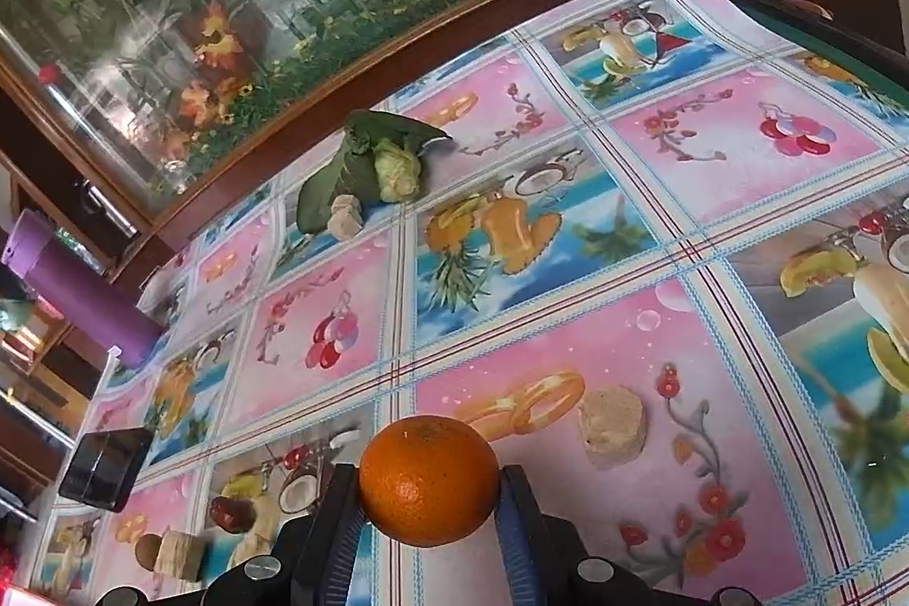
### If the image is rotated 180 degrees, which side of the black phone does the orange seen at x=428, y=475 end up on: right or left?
Left.

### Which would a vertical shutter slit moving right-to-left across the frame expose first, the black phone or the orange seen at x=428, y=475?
The orange.

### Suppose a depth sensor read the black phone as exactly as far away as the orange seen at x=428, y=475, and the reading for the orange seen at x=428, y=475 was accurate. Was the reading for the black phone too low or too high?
Too low.

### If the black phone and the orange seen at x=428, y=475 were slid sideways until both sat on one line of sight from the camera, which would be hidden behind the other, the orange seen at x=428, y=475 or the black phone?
The black phone.

